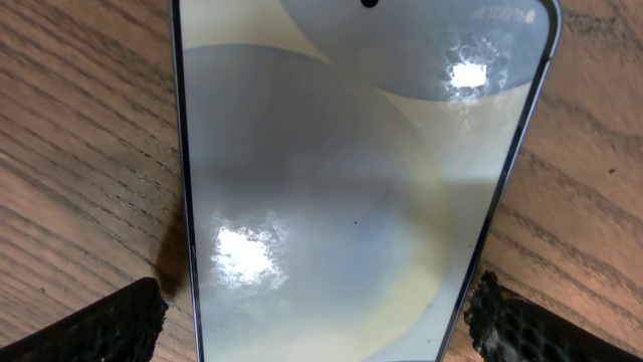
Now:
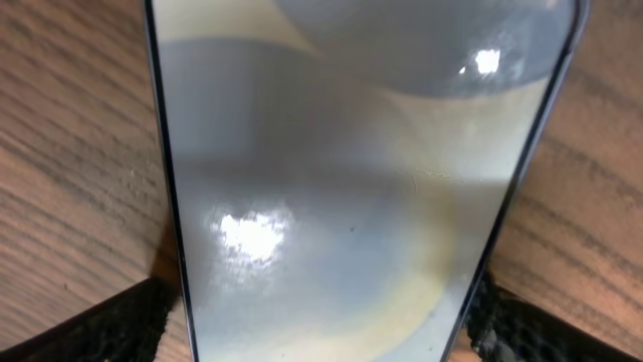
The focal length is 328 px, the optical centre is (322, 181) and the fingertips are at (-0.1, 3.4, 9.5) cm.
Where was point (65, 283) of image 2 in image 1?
[42, 286]
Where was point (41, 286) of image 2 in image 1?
[18, 289]
